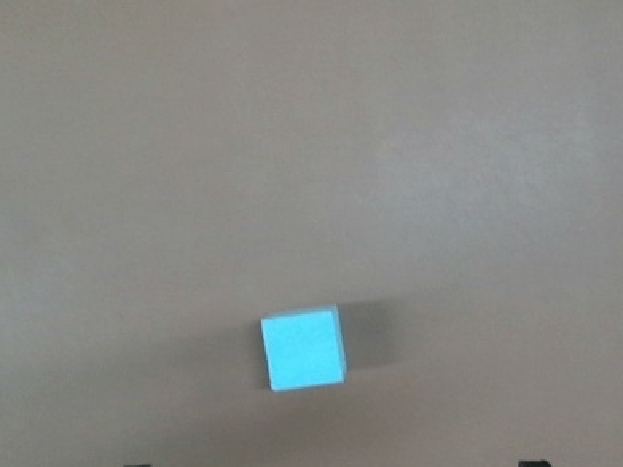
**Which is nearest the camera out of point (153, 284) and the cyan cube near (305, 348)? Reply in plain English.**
The cyan cube near (305, 348), I think.

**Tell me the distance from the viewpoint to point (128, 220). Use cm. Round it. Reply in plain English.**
I'd estimate 59 cm.

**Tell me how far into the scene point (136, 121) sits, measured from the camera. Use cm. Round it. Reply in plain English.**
Maybe 59 cm.

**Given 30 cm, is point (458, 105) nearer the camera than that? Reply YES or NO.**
NO.

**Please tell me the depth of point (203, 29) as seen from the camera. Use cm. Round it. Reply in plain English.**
Looks like 59 cm.

